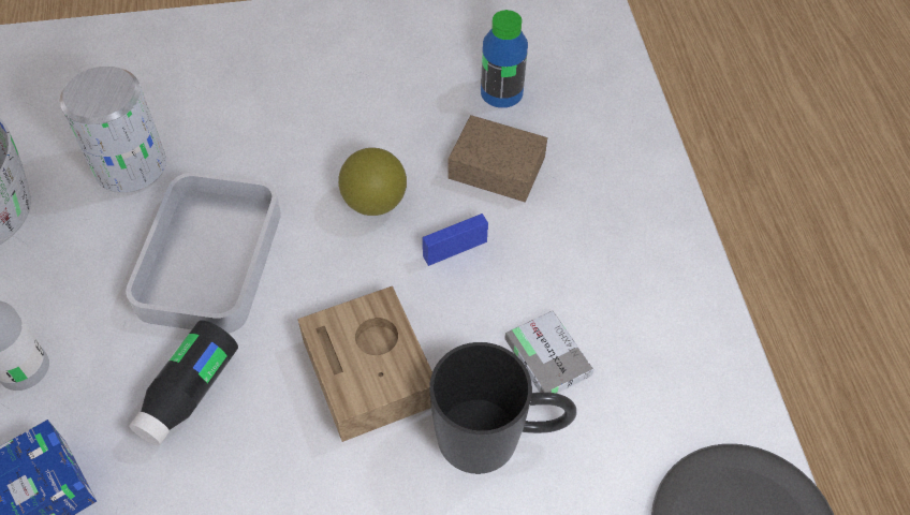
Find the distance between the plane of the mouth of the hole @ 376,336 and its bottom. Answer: 1.6 cm
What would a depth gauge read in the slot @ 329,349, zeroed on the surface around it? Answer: 1.0 cm
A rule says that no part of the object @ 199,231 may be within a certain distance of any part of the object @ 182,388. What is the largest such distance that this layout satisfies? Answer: 0.7 cm
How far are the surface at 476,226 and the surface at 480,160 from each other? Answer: 8.2 cm
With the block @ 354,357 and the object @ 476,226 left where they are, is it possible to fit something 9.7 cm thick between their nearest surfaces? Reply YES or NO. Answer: NO
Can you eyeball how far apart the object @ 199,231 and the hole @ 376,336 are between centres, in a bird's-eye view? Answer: 19.9 cm
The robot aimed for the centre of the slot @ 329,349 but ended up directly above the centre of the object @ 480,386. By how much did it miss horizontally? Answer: 14.1 cm
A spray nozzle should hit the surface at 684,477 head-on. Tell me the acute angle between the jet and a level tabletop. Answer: 65 deg
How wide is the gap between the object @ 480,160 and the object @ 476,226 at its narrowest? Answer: 5.2 cm
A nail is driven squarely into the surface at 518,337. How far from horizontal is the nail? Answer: 90 deg
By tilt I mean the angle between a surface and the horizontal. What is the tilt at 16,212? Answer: 81 deg
